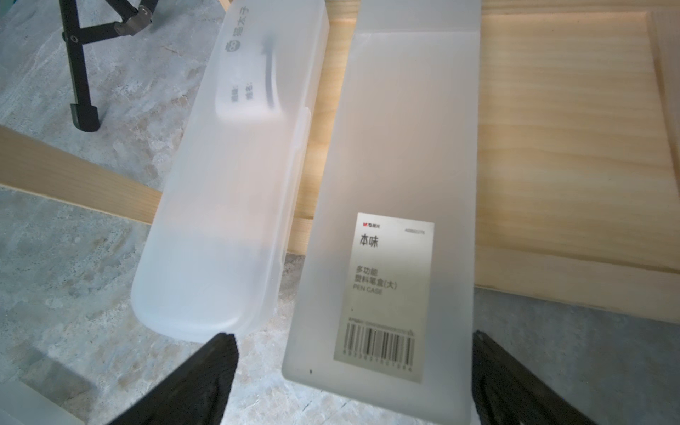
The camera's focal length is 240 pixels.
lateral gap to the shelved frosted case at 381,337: Right by 0.5in
